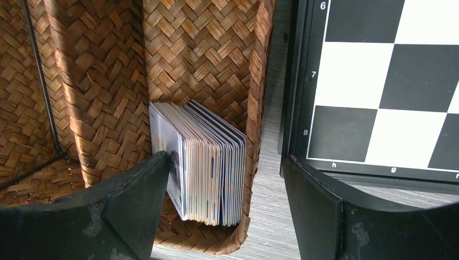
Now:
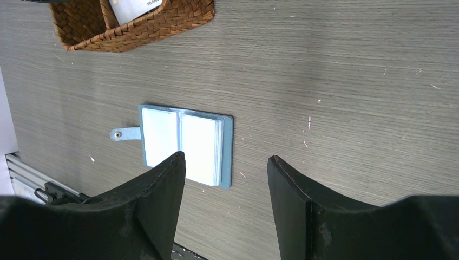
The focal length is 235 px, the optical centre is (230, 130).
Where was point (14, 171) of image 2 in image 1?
out of view
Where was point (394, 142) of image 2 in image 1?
out of view
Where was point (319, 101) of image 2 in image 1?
out of view
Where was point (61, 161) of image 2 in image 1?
out of view
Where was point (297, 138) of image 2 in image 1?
out of view
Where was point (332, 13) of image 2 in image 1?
hidden
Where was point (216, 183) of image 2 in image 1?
out of view
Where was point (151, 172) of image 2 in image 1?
on the gripper
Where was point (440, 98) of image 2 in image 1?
out of view
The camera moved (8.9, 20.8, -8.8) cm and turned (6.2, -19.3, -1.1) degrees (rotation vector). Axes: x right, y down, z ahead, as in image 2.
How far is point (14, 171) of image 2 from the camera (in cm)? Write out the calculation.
In image 1: out of view, so can't triangulate
Depth ≈ 67.8 cm
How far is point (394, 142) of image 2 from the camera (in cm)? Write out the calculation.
In image 1: out of view, so can't triangulate
Depth ≈ 22.7 cm
